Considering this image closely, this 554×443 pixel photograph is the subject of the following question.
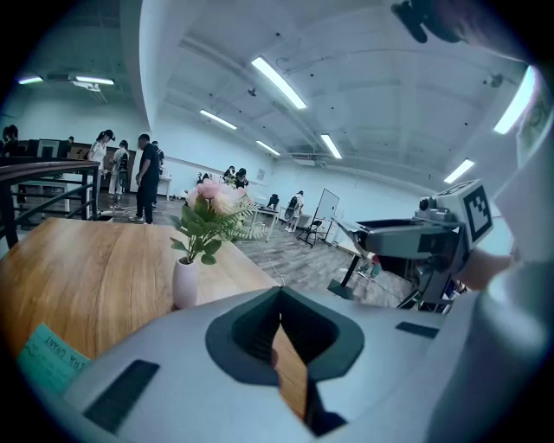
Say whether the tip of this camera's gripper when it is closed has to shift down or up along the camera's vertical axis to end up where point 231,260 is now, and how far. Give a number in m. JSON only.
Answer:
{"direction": "down", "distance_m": 0.115}

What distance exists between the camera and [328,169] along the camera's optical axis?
486.3 cm

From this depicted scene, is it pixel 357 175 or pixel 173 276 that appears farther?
pixel 357 175

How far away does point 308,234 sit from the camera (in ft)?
12.576

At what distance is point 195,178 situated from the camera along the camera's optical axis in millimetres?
4393

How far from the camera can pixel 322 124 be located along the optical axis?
317.2cm

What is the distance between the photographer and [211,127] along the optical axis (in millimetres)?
4132

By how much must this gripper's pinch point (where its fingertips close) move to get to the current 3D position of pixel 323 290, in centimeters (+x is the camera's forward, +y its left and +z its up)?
(158.8, -66.9, -95.4)

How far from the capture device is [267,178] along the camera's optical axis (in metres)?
6.017

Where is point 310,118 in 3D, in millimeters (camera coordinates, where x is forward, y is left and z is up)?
(3087, -962, 2934)

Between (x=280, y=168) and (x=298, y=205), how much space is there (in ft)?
8.341

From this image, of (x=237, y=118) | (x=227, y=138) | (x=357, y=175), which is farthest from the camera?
(x=227, y=138)

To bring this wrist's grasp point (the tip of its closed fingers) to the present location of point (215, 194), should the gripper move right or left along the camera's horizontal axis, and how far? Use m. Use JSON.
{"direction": "left", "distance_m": 0.106}

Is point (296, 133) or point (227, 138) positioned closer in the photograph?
point (296, 133)

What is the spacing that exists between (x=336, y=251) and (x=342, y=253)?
0.202 meters

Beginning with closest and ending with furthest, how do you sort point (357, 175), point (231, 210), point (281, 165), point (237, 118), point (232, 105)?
1. point (231, 210)
2. point (232, 105)
3. point (237, 118)
4. point (357, 175)
5. point (281, 165)

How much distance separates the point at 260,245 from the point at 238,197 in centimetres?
256.6

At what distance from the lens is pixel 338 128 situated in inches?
123.05

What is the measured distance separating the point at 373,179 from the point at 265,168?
4.562 m

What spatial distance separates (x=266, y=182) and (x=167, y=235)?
580.9 cm

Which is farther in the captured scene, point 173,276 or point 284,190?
point 284,190

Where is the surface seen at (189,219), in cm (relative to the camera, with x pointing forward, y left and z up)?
(19.6, 14.7, 0.3)

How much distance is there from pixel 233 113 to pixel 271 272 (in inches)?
192.66

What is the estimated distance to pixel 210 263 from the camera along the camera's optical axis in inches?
9.06

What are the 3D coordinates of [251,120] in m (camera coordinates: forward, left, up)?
(3.941, 0.893, 3.585)

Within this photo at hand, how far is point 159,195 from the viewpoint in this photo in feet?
12.333

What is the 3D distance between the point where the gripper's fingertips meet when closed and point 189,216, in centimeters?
18.7
